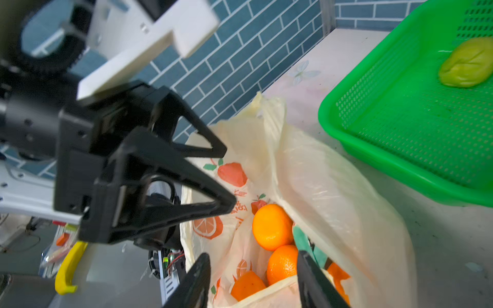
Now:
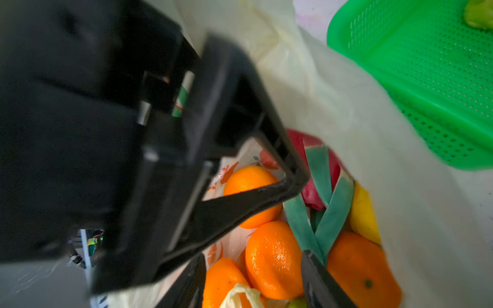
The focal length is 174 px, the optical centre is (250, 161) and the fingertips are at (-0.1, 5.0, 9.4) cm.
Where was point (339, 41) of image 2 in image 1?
[326, 118]
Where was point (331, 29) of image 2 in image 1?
[322, 107]
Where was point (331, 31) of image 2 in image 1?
[322, 109]
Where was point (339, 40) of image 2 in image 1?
[327, 117]
